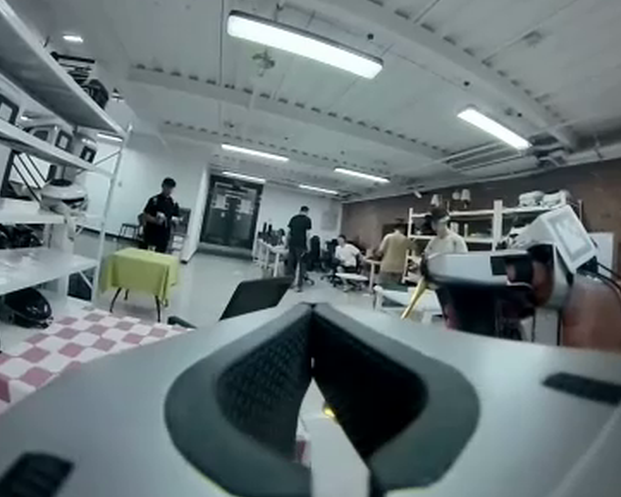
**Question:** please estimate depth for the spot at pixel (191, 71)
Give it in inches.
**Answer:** 96.3 inches.

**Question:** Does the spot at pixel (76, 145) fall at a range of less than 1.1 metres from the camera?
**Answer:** Nope.

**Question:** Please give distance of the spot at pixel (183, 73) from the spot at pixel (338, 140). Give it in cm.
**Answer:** 265.6 centimetres.

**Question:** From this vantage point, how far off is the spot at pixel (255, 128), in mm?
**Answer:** 4049 millimetres.

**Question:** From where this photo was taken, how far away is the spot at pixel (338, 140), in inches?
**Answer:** 162.2 inches.

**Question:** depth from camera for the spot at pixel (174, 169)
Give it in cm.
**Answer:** 473.9 centimetres.

